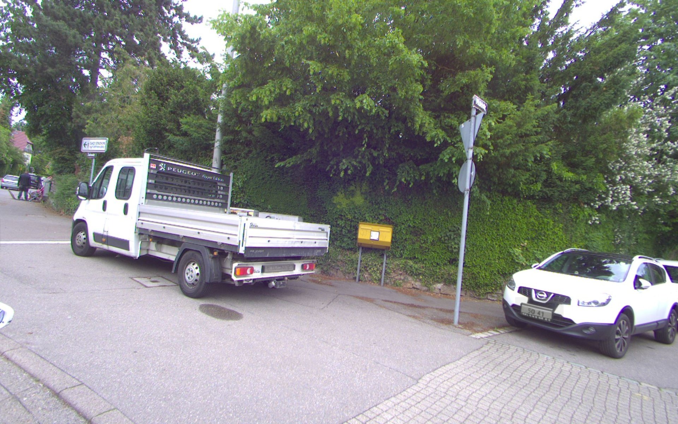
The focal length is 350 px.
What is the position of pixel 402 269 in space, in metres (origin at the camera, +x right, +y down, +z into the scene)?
(1.61, 1.20, 9.04)

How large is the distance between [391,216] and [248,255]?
4768 mm

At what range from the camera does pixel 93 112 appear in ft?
47.9

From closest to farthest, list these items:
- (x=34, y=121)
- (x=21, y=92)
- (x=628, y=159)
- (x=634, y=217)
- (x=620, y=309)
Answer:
(x=620, y=309) < (x=628, y=159) < (x=634, y=217) < (x=34, y=121) < (x=21, y=92)

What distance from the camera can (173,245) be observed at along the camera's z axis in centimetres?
634

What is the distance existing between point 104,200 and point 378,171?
19.6ft

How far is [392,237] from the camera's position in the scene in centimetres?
876

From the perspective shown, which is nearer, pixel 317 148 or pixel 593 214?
pixel 317 148

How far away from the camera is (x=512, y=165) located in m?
8.01

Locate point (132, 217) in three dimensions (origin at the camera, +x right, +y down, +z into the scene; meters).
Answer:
(-3.87, -0.08, 6.49)

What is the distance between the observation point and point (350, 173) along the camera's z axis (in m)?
7.56

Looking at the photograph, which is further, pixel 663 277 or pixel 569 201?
pixel 569 201

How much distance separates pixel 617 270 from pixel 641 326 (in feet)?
6.55

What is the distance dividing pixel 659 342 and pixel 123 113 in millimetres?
18127

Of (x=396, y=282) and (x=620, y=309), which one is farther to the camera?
(x=396, y=282)

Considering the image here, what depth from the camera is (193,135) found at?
971cm

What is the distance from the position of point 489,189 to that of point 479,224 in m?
0.94

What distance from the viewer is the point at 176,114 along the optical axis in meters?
10.5

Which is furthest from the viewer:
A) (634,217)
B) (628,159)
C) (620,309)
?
(634,217)

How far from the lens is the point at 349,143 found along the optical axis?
8551 millimetres

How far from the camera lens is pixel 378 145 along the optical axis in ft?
27.0

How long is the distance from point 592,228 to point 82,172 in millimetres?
19017

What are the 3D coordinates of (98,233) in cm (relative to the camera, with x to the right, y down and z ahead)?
(-497, 24, 714)
